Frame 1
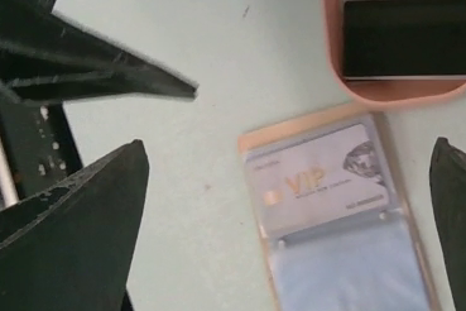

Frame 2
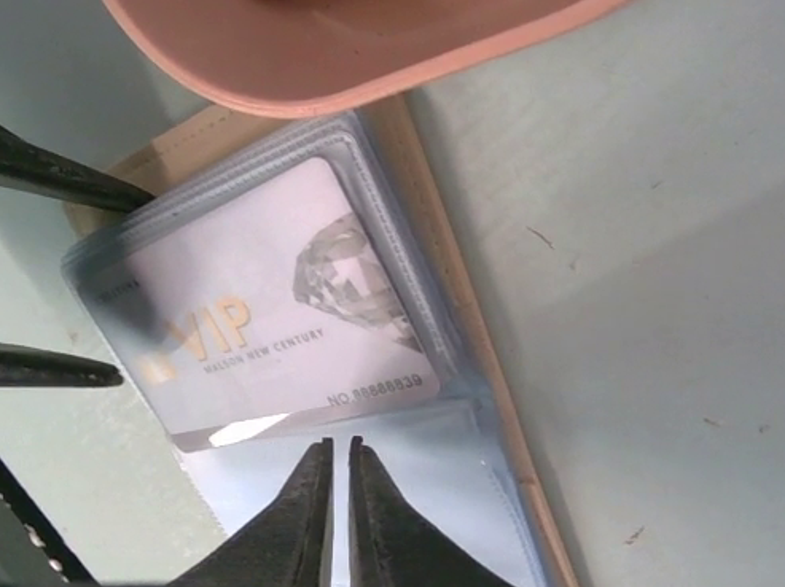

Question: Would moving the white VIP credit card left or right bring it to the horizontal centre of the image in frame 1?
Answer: Left

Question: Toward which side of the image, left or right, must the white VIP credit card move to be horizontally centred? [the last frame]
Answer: Right

